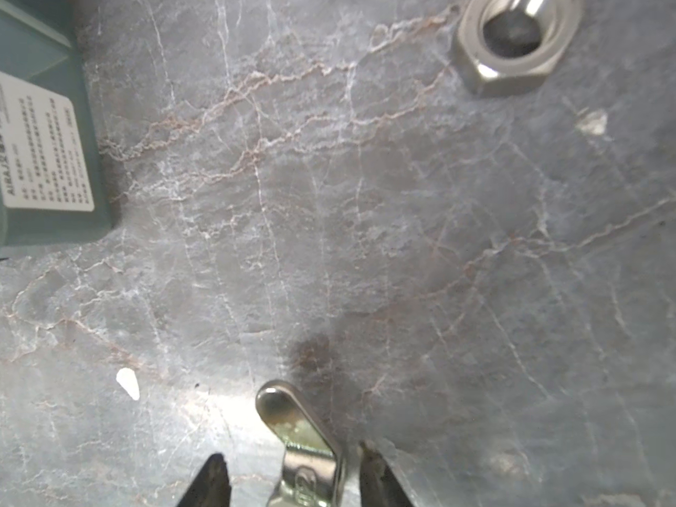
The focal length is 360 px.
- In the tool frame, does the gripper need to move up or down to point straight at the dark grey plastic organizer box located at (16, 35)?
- Up
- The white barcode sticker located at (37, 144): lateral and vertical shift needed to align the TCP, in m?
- 0.072 meters to the left, 0.072 meters up
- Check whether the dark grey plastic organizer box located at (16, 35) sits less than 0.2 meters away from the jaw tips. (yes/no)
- Yes
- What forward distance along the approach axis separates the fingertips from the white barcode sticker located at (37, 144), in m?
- 0.045 meters
